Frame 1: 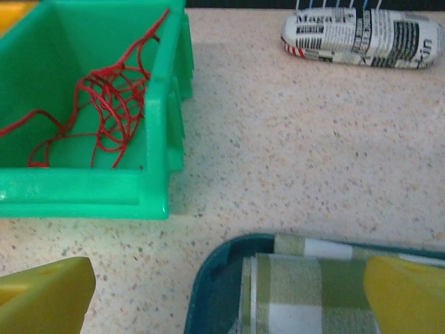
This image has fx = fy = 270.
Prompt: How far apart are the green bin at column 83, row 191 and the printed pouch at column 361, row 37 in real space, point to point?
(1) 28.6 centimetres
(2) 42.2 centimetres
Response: 1

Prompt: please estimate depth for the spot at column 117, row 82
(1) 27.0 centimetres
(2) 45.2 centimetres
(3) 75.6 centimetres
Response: 1

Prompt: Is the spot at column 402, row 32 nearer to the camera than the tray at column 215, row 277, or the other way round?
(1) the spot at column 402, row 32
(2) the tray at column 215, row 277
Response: 2

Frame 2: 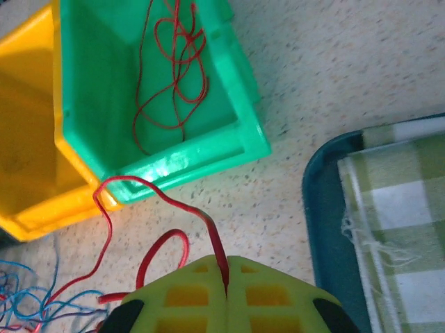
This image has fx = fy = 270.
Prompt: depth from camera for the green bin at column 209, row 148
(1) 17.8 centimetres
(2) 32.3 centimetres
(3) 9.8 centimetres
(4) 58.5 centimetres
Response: 1

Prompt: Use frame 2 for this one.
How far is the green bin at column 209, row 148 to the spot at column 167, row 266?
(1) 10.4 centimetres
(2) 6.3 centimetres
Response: 1

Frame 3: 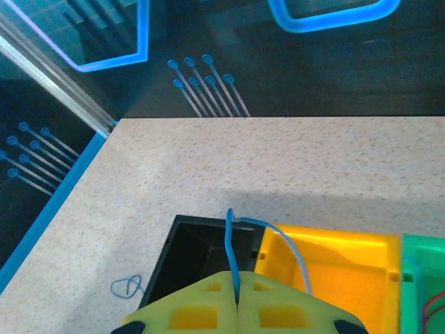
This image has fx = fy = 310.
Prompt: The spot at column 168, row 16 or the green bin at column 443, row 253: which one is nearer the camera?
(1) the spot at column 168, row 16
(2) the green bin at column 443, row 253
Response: 2

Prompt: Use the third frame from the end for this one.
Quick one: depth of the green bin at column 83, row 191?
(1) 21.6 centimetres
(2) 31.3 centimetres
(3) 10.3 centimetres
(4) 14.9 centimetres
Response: 4

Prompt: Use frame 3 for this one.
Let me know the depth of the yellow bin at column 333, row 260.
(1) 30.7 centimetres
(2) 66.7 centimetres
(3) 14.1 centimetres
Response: 1

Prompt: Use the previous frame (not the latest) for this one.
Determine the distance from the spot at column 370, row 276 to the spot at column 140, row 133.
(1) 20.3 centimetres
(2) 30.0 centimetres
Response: 1

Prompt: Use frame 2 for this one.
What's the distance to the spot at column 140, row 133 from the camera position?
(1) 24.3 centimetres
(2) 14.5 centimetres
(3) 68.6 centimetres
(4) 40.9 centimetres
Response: 1

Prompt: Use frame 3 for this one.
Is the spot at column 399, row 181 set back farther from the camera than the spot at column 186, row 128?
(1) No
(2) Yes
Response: 1

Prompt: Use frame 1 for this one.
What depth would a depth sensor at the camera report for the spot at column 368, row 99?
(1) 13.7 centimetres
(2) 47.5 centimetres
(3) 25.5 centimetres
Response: 3

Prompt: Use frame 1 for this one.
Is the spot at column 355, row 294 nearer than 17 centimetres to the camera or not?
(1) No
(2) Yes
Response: 2

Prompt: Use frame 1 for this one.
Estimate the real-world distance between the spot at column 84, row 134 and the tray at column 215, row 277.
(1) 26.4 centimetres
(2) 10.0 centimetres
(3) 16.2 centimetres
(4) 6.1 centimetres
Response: 3

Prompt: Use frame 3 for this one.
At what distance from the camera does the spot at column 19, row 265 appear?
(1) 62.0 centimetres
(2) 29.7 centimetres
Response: 1

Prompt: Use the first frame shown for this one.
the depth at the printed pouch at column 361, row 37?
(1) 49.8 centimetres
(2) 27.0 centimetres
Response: 2

